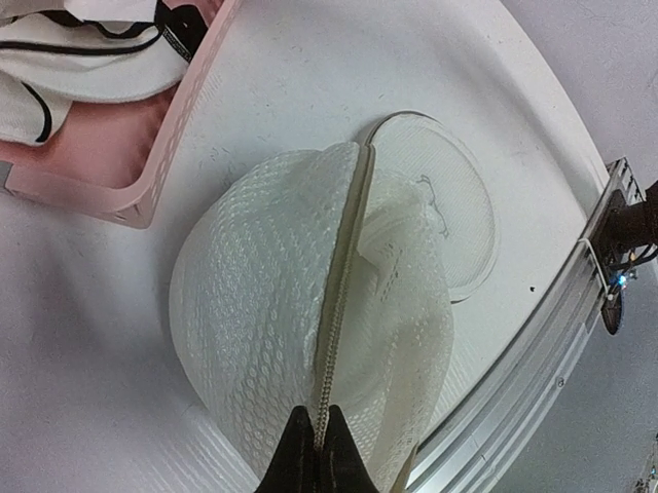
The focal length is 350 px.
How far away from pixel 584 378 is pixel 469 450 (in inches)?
7.99

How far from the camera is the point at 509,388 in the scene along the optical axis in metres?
0.259

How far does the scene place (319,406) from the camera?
3.11 inches

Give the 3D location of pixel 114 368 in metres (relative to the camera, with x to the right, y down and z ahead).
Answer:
(-0.119, 0.074, 0.171)

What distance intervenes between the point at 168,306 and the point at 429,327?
0.145m

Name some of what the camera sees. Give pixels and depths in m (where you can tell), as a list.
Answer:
- mesh dome [257,308]
- pink slotted basket [113,153]: 0.196 m

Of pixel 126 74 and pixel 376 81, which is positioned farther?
pixel 376 81

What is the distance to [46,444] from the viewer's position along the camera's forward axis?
0.141 m

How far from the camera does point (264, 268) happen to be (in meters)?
0.113

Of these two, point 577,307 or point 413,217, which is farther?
point 577,307

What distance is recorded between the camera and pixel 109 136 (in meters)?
0.197

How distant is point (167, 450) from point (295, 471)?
0.519ft

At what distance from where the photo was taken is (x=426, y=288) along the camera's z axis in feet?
0.531

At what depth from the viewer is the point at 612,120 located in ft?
1.473

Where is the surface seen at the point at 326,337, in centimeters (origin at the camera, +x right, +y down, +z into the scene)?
(0.2, 2.4, 8.6)

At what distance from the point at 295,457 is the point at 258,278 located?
0.060 meters

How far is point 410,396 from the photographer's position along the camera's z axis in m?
0.150

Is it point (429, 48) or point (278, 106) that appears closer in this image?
point (278, 106)
